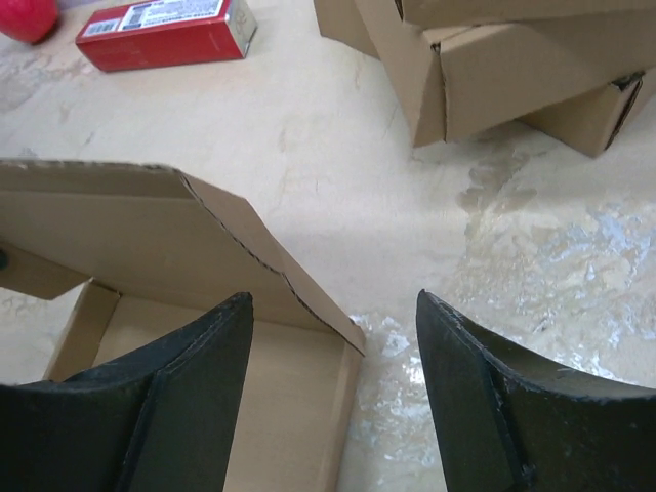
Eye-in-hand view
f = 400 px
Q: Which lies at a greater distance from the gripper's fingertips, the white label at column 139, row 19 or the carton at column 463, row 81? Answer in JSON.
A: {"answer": "white label"}
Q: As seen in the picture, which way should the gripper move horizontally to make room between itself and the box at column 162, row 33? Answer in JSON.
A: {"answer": "right"}
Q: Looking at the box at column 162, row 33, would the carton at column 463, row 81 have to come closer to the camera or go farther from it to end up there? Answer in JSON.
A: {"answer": "farther"}
